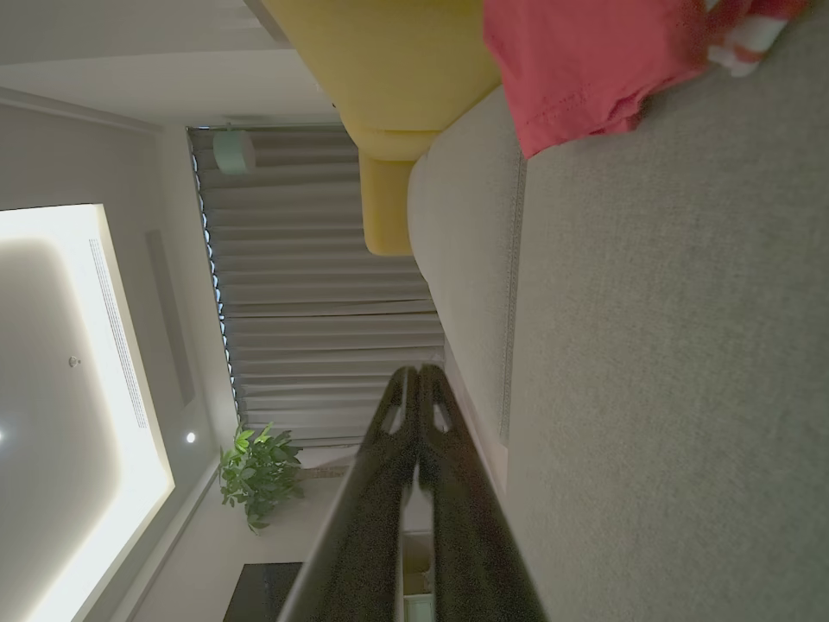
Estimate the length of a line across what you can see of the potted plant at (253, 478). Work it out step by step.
Real size ≈ 62.0 cm
Edges: (220, 481), (299, 474)
Apparent size = sqrt((299 - 220)^2 + (481 - 474)^2) = 79 px
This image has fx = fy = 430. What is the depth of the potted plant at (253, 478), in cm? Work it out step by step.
Distance = focal length * real size / apparent size = 430 * 62.0 / 79 = 337.5 cm
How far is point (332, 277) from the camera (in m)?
3.760
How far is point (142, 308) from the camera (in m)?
3.121
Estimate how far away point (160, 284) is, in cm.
335.2
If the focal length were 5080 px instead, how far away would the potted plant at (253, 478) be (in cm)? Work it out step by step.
Distance = focal length * real size / apparent size = 5080 * 62.0 / 79 = 3986.8 cm
